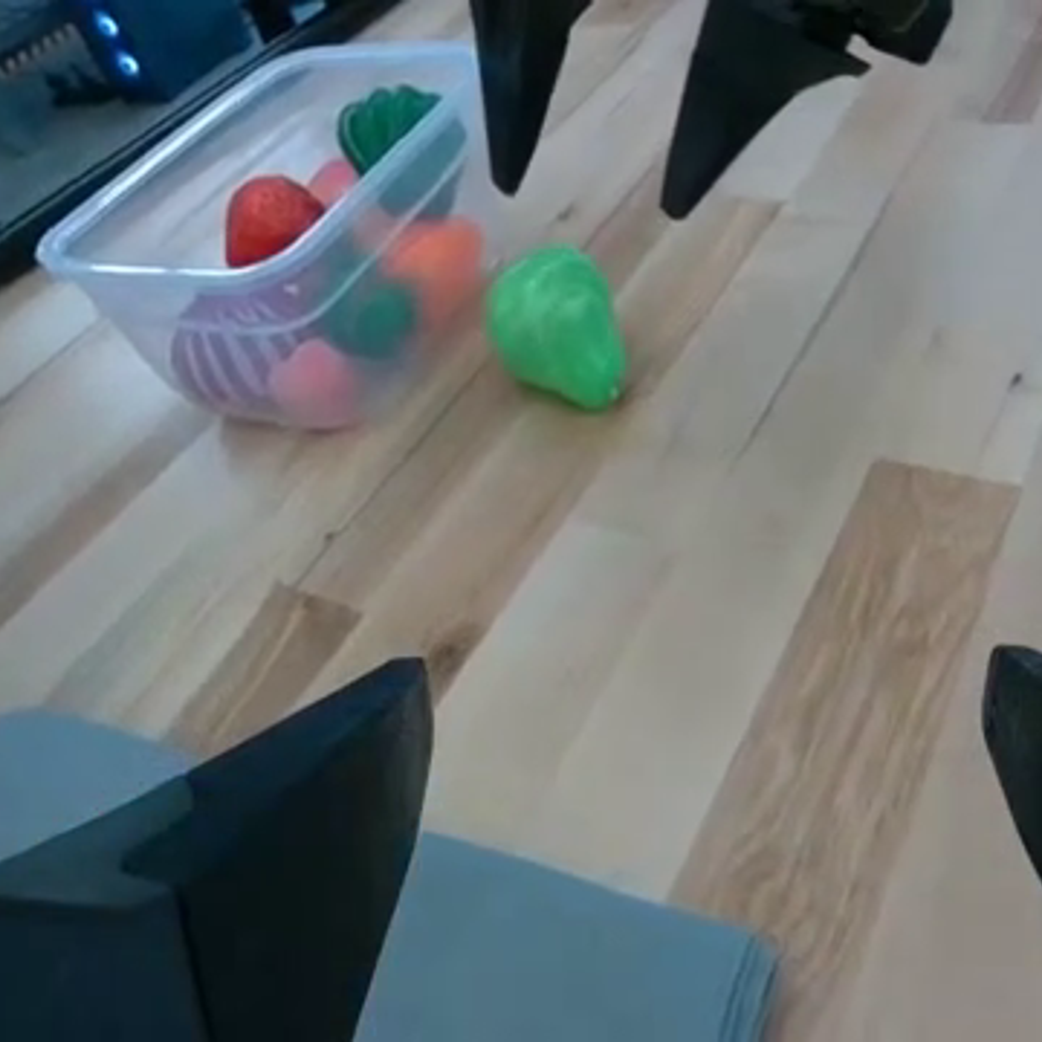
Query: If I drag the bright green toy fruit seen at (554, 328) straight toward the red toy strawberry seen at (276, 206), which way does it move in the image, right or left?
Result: left
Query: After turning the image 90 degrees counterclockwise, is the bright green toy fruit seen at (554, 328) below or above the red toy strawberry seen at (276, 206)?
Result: above
